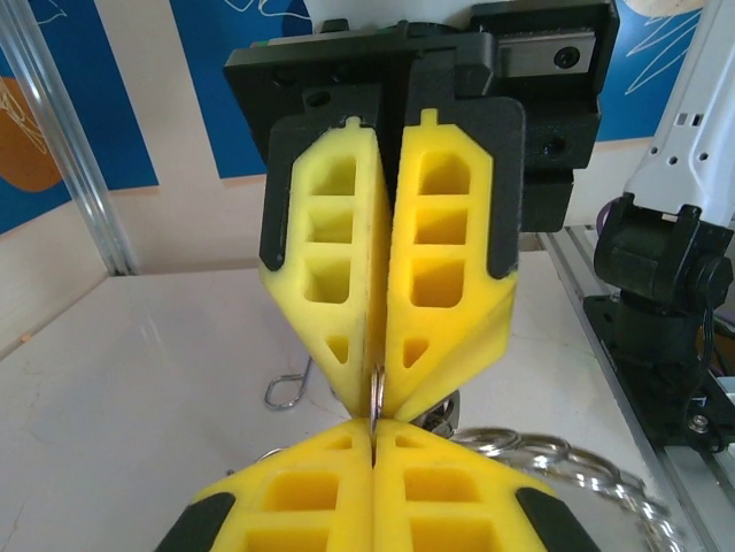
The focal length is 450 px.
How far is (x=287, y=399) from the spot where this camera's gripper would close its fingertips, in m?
0.362

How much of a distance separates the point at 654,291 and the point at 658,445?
116 millimetres

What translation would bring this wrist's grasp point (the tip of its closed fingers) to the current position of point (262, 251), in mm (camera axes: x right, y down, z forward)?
(-25, -40, 7)

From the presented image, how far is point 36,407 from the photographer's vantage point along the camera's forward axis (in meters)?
0.479

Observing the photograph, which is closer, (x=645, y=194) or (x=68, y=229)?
(x=645, y=194)

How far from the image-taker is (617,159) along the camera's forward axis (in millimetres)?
633

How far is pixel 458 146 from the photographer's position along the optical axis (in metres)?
0.095

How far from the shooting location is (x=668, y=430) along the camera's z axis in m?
0.338

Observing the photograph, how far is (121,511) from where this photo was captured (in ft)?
1.150

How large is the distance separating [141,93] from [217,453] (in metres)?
0.566

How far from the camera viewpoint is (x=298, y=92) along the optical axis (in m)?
0.119

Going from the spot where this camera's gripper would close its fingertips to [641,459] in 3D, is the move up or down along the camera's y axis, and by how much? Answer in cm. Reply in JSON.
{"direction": "down", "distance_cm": 10.0}

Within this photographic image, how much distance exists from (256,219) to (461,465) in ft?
2.379

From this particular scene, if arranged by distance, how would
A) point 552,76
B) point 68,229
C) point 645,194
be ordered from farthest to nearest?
point 68,229 > point 645,194 > point 552,76

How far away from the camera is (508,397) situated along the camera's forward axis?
0.399m

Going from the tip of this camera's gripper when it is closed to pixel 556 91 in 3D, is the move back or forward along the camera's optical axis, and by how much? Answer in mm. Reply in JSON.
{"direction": "forward", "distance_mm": 26}

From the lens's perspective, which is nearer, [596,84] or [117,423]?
[596,84]

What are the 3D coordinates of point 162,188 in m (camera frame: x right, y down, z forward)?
(-0.345, -0.146, 0.752)

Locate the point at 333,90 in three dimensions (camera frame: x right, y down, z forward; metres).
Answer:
(-0.009, -0.047, 0.113)

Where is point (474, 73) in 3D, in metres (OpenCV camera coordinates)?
(0.024, -0.045, 0.099)

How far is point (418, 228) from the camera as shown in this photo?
0.097 m

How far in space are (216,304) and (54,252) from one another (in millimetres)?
302

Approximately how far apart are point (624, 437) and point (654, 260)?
0.451ft

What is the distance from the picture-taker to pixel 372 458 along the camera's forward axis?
0.244 feet

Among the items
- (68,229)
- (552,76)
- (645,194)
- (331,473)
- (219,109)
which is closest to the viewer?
(331,473)

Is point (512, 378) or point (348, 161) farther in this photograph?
point (512, 378)

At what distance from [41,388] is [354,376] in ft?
1.865
